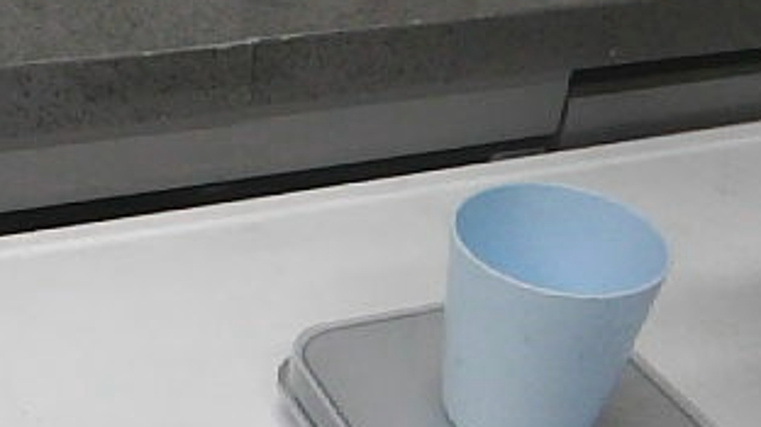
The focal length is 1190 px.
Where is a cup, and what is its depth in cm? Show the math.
Location: (550, 318)
Edges: (445, 309), (638, 333)
Size in pixels = √((638 − 445)² + (333 − 309)²) = 194 px
Actual size ≈ 6.6 cm
Depth = focal length × actual size ÷ size in pixels = 1190 × 6.6 ÷ 194 = 40.5 cm
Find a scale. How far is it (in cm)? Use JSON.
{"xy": [379, 398], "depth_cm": 47.2}
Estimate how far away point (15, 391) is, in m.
0.520
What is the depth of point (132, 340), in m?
0.556
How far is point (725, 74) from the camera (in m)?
0.769
